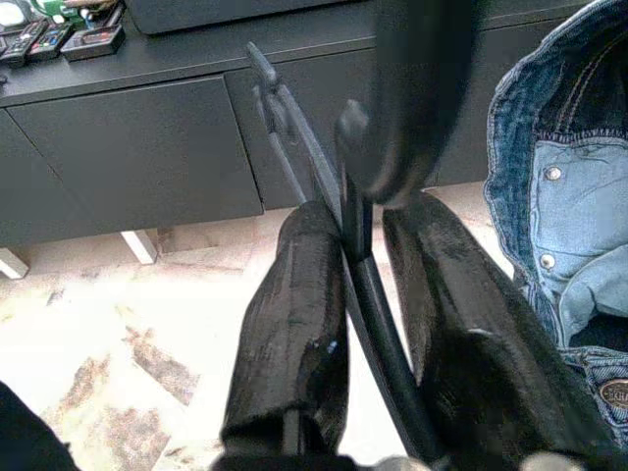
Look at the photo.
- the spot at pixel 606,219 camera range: 23.3 centimeters
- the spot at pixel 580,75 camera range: 23.3 centimeters
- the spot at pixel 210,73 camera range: 66.2 centimeters
